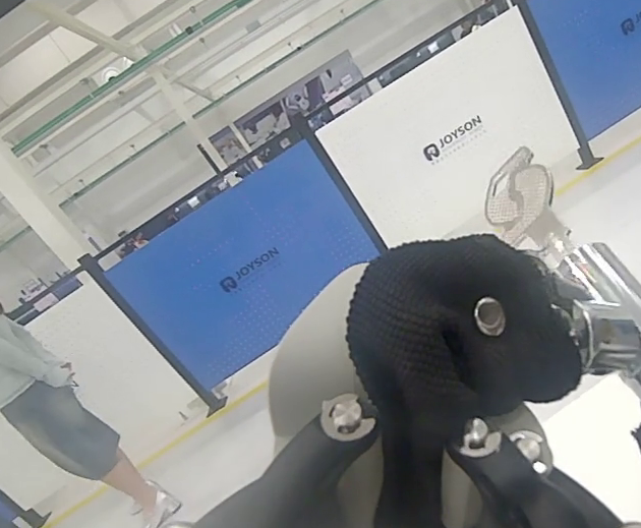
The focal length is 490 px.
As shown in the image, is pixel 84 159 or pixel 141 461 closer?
pixel 141 461

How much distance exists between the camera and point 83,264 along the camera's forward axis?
9.982ft

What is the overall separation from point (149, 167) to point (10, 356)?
3669 millimetres

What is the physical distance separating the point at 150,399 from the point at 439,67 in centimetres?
269.0

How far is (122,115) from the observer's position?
5.047 m

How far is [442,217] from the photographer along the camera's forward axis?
3056 mm

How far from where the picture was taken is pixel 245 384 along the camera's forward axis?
10.704 ft

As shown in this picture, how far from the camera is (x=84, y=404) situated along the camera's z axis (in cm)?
323.1

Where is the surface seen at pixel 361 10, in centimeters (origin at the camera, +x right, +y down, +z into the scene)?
(44.9, -273.0, 547.9)

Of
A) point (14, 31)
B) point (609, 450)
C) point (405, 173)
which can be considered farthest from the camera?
point (14, 31)

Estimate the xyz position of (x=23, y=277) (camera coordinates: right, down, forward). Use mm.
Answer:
(-2585, 128, 4740)

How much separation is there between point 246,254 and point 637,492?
109.93 inches

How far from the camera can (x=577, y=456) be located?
0.437 metres

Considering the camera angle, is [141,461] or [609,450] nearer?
[609,450]

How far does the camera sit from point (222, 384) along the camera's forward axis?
10.807ft

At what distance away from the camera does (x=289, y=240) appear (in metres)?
3.045

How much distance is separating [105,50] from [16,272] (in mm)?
2146
